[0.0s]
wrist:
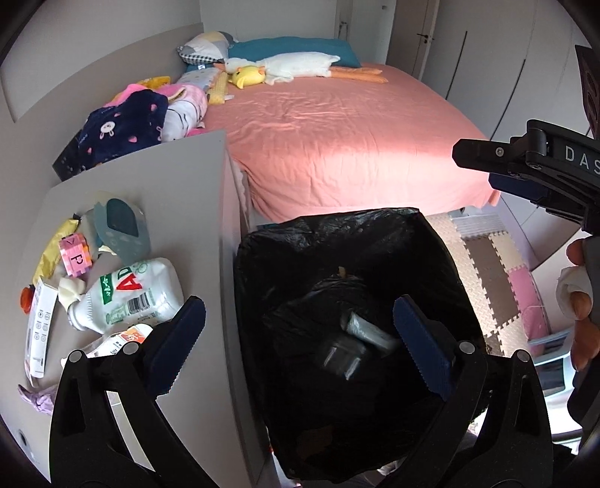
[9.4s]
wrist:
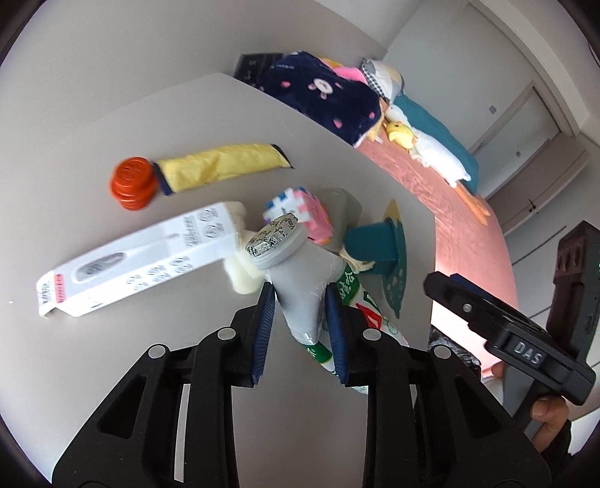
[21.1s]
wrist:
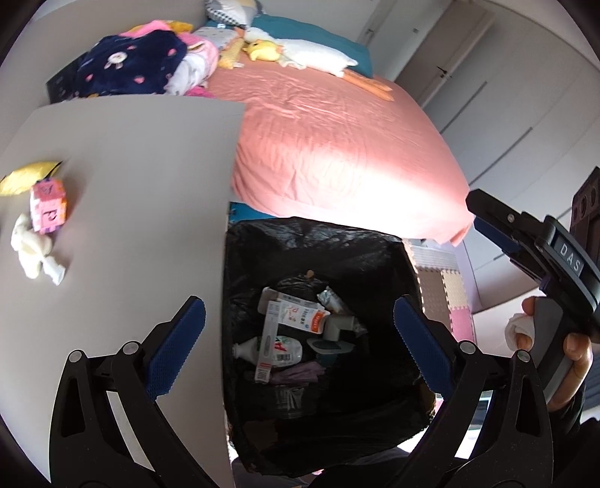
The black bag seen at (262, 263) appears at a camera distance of 395 millimeters.
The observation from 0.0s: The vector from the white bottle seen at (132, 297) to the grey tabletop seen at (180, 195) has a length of 152 millimeters.
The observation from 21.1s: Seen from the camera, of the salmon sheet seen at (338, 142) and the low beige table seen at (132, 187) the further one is the salmon sheet.
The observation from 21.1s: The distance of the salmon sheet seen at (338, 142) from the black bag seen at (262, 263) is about 655 millimeters.
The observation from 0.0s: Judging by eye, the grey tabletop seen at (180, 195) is 268 millimeters from the camera.
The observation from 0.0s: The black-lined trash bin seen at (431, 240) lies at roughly 337 millimeters from the camera.
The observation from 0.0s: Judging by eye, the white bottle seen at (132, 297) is 161 millimeters from the camera.
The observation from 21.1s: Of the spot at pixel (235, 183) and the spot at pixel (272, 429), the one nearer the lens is the spot at pixel (272, 429).
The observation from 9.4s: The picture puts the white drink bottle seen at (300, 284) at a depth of 117 millimeters.
